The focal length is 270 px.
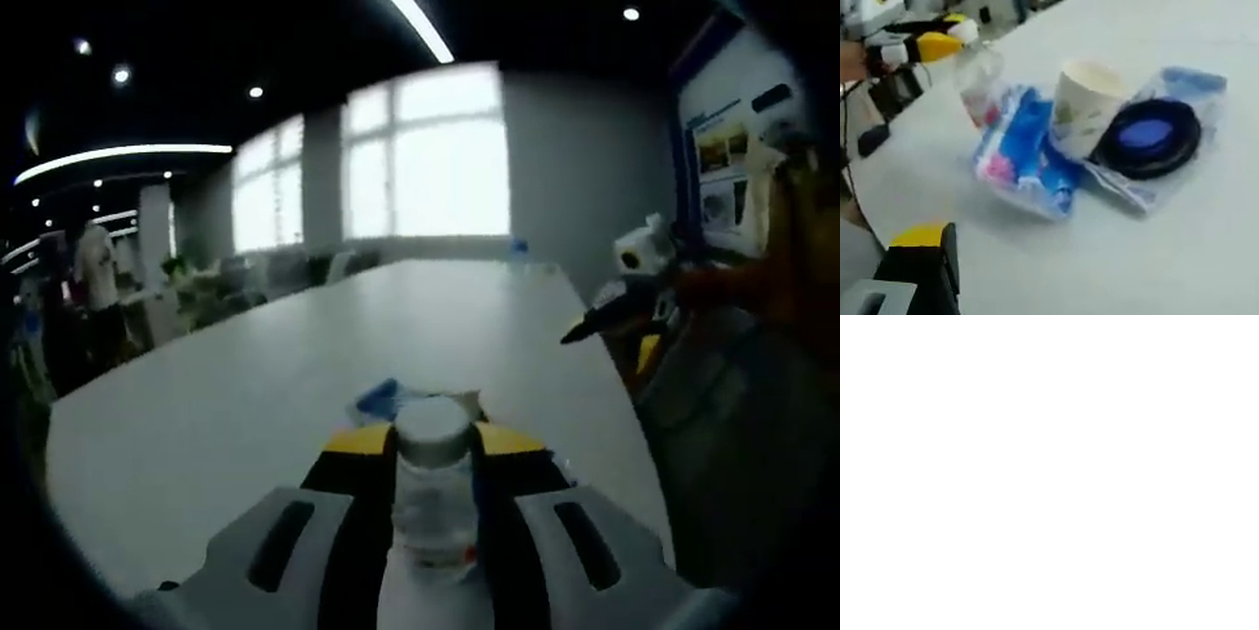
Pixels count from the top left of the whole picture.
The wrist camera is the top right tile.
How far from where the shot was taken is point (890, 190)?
393 mm

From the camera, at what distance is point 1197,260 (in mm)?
182

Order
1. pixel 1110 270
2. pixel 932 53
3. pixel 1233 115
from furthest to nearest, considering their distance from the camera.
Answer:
pixel 1233 115
pixel 932 53
pixel 1110 270

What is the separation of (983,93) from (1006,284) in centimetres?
19.1

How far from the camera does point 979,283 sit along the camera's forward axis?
237 mm

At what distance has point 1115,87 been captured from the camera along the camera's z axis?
235 millimetres

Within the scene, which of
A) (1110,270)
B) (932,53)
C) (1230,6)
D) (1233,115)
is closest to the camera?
(1110,270)

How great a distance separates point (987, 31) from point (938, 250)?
478.5 cm

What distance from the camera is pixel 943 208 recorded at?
0.327 metres

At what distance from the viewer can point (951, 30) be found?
0.804 feet

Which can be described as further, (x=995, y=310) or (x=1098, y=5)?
(x=1098, y=5)

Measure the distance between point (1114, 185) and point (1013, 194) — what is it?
91 mm

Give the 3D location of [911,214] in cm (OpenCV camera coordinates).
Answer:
(-19.0, 8.4, 33.5)

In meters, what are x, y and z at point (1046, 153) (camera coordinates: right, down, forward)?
(-0.003, -0.004, 0.269)

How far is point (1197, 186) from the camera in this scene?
0.751ft

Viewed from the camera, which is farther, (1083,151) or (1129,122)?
(1129,122)

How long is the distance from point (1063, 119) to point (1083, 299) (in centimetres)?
16.0

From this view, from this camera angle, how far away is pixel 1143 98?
1.090 ft

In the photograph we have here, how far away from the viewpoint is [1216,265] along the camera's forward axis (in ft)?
0.565

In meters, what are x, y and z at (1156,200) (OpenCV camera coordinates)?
(0.095, 0.042, 0.235)

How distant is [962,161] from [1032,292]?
8.88 inches

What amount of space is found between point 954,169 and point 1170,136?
0.947ft

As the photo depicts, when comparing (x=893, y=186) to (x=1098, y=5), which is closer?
(x=893, y=186)
